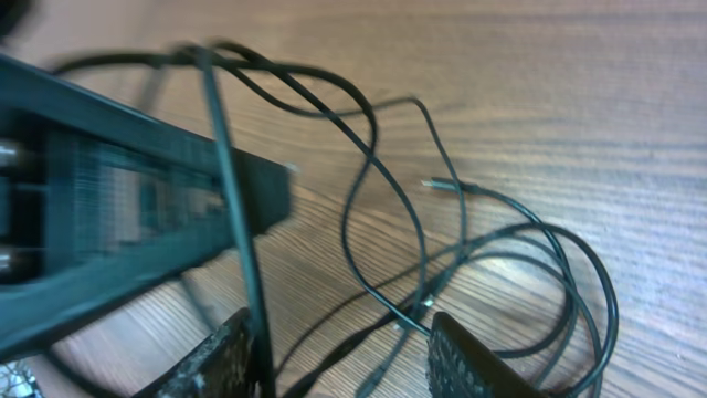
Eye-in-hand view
Estimate depth: the point at (x=402, y=54). In m, please. Just the number. 0.368
From the camera's viewpoint, is the point at (x=344, y=137) closer in than the point at (x=587, y=285)? (yes/no) no
Which is farther out, the point at (x=330, y=173) or the point at (x=178, y=255)? point at (x=330, y=173)
Find the distance between the point at (x=344, y=137) and the point at (x=330, y=173). In m, please. Just the number. 0.040
